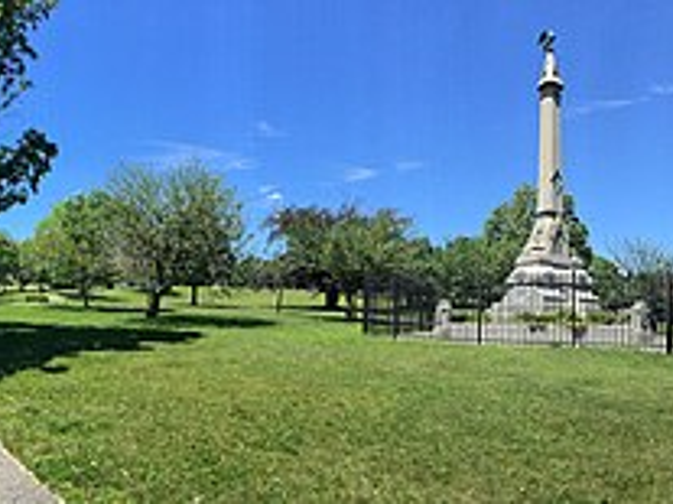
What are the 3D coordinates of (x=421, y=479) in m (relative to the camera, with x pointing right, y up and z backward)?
(0.78, -2.07, -8.84)

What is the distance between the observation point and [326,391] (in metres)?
13.6

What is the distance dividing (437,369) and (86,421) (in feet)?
24.1

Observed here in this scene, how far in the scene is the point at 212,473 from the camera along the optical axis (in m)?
8.97

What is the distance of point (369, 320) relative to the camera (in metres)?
29.9

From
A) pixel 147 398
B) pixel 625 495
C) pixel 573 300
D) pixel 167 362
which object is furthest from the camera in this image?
pixel 573 300

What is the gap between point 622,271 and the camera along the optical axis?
5755 centimetres

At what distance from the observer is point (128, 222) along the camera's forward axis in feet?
129

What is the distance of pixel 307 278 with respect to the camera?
6266 cm

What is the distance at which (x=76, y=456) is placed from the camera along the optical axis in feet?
31.0

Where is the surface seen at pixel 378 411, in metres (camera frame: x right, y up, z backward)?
(0.54, -1.95, -12.02)

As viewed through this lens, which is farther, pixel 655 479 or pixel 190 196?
pixel 190 196

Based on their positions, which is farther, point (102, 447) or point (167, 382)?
point (167, 382)

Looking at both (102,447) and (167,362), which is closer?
(102,447)

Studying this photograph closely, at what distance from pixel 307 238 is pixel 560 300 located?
90.5 feet

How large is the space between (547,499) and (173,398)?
5.88 m

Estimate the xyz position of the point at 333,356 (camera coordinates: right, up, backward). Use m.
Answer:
(0.01, -2.02, -19.24)

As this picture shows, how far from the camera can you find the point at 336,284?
176 ft

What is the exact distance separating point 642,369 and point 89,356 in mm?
10120

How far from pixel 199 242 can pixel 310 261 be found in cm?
1917

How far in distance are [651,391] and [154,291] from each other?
27.4 meters

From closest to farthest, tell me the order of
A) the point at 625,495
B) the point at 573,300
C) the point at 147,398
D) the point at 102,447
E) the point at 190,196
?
the point at 625,495 → the point at 102,447 → the point at 147,398 → the point at 573,300 → the point at 190,196

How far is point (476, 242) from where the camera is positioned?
70.0 m
